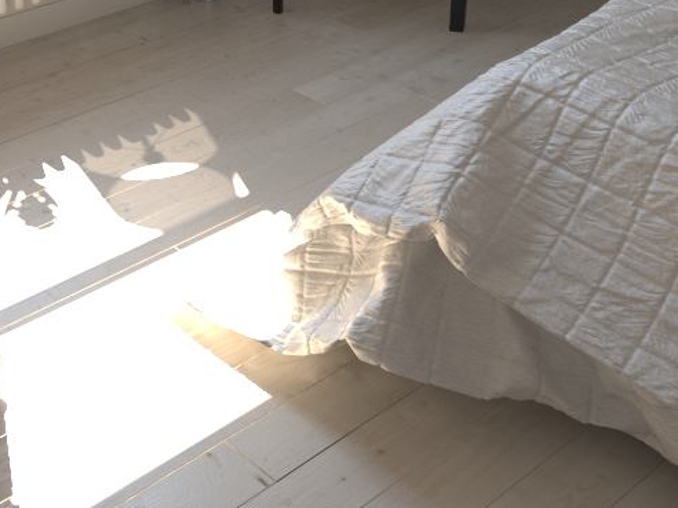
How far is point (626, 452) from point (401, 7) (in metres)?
1.71

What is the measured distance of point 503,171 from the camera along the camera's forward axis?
175 centimetres

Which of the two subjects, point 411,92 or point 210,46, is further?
point 210,46

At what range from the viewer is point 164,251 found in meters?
2.24

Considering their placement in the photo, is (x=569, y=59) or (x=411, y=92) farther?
(x=411, y=92)

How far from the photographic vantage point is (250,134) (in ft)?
8.63

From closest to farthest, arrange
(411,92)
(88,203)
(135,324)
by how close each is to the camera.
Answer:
(135,324) → (88,203) → (411,92)

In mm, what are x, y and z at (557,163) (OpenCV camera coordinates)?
(305, -129, 1740)

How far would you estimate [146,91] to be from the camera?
2790 millimetres

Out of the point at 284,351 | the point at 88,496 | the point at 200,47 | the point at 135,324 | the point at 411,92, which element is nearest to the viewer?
the point at 88,496

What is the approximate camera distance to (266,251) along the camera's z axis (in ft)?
7.07

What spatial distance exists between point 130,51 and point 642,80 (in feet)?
5.18

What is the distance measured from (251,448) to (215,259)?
488 millimetres

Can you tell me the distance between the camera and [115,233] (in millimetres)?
2283

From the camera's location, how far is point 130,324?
2.06 m

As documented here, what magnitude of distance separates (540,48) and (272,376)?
2.16ft

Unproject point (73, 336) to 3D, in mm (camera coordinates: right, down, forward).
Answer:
(-438, 137, 2023)

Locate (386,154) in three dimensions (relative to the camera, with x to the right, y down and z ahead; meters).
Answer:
(0.07, -0.15, 1.85)

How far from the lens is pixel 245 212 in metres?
2.36

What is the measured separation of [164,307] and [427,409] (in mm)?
485

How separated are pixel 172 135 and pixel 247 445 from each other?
0.97m

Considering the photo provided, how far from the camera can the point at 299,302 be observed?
1.96 m
